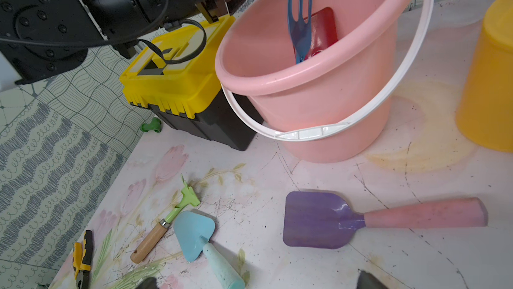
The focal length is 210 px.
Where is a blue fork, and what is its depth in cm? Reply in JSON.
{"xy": [299, 28], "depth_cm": 30.5}
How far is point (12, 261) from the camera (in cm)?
52.2
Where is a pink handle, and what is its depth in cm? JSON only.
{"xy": [460, 213], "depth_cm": 19.7}
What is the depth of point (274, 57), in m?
0.331
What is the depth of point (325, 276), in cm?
25.3
